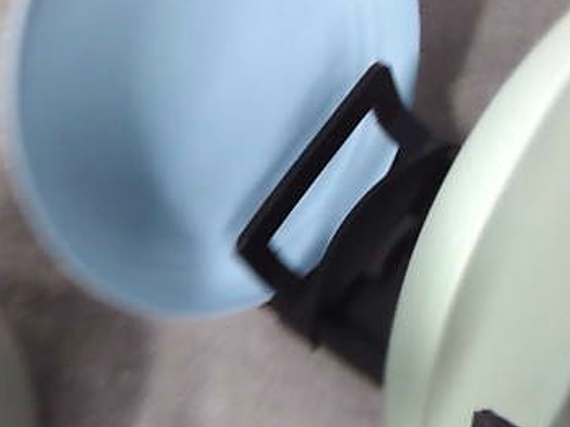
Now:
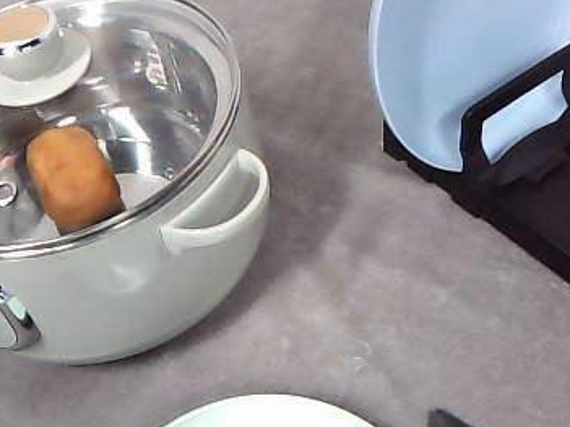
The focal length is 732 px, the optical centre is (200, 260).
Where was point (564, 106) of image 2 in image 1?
[394, 147]
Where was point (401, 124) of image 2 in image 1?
[155, 283]
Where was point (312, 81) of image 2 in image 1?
hidden
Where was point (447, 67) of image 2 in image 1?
[201, 165]
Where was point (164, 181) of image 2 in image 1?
out of view
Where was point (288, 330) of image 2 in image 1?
out of view
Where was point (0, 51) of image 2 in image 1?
out of view
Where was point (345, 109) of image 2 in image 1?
hidden
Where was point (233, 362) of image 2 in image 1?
out of view
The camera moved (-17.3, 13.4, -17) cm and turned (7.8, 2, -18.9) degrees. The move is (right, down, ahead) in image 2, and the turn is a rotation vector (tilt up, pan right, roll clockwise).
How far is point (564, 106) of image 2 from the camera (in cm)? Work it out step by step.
In image 1: (394, 147)
Lens distortion: small
Corrected for the turn = (394, 147) rotated by (-7.8, -2, 18.9) degrees = (376, 310)
Parallax in y = 310 - 106 = 204 px
Pixels from centre = 310 - 260 = 50 px
Depth = (focal length * move down - pixels from centre * move ahead) / parallax = (732 * 13.4 - 50 * (-17)) / 204 = (9808.8 - (-850)) / 204 = 10658.8 / 204 = 52.2 cm
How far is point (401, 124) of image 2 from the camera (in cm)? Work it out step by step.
In image 1: (155, 283)
Lens distortion: small
Corrected for the turn = (155, 283) rotated by (-7.8, -2, 18.9) degrees = (107, 362)
Parallax in x = 107 - 401 = -294 px
Pixels from centre = 107 - 200 = -93 px
Depth = (focal length * move right - pixels from centre * move ahead) / parallax = (732 * (-17.3) - (-93) * (-17)) / (-294) = (-12663.6 - 1581) / (-294) = -14244.6 / (-294) = 48.5 cm
